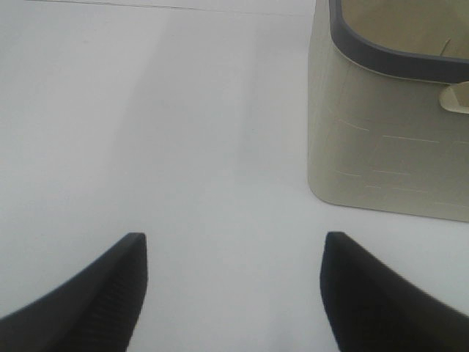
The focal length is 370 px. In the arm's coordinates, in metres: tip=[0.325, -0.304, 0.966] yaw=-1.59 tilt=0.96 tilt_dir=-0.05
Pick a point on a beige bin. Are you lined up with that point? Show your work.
Beige bin: at (388, 140)
Going straight down, the gripper lands: below the picture
Offset right in the picture ≈ 0.149 m
Offset up in the picture ≈ 0.159 m
Picture right, in the arm's axes = (cos(yaw), sin(yaw)) = (cos(-1.59), sin(-1.59)) = (-0.019, -1.000)
Picture up, in the arm's axes = (-sin(yaw), cos(yaw)) = (1.000, -0.019)
Move = offset right · picture right + offset up · picture up = 0.149 · (-0.019, -1.000) + 0.159 · (1.000, -0.019) = (0.156, -0.152) m
Target = tip + move = (0.325, -0.304) + (0.156, -0.152) = (0.481, -0.456) m
Length of the move = √(0.156² + (-0.152)²) = 0.218 m
Lined up (within 0.02 m)? 0.218 ≥ 0.02, so no
